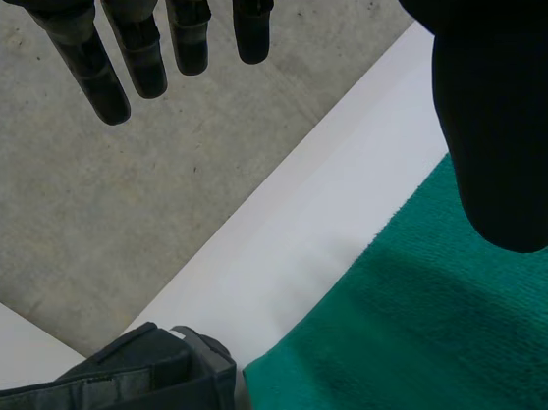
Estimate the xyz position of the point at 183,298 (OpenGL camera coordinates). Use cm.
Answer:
(-12.8, -13.3, -54.0)

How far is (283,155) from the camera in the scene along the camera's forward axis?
2.225 feet

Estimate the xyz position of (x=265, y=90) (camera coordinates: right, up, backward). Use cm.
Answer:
(-1.4, 19.3, -65.1)

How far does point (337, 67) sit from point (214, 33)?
21.8 cm

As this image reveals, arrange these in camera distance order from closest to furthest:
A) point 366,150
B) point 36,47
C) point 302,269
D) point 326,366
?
point 326,366
point 302,269
point 366,150
point 36,47

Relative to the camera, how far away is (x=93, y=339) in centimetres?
64.2

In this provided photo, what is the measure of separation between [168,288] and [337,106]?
0.42 metres

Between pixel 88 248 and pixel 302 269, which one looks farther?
pixel 88 248

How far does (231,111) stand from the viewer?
64.1 cm

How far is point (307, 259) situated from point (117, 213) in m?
0.39

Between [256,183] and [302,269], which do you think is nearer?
[302,269]

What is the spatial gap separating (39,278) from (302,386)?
53.6 centimetres

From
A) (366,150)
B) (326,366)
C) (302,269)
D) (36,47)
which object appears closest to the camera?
(326,366)

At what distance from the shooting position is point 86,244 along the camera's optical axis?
61.4cm

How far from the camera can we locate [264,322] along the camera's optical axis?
33.1cm

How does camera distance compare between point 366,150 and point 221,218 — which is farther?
point 221,218

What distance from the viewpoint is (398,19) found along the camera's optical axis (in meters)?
0.69

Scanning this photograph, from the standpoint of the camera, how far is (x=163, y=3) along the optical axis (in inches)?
22.92

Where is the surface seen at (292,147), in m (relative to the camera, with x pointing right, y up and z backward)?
(0.032, 0.101, -0.680)

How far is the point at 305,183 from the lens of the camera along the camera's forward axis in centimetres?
50.2

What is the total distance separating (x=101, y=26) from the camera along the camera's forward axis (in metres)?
0.56

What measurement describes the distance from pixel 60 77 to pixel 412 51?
0.52 meters

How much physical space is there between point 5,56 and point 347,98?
520 mm
